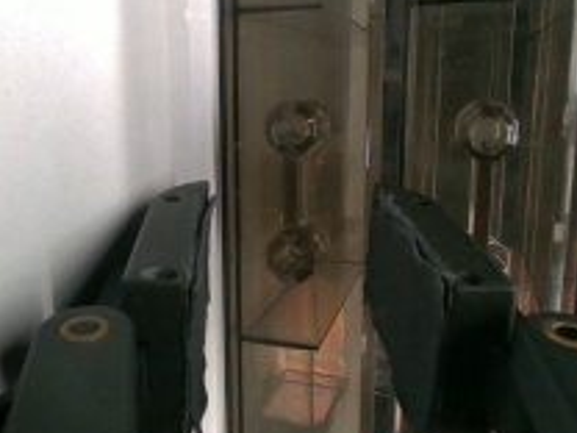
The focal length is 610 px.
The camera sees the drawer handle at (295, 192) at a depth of 12.3 cm.
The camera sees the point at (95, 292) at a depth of 7.8 cm.
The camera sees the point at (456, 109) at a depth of 11.5 cm.
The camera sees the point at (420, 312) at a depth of 7.6 cm.
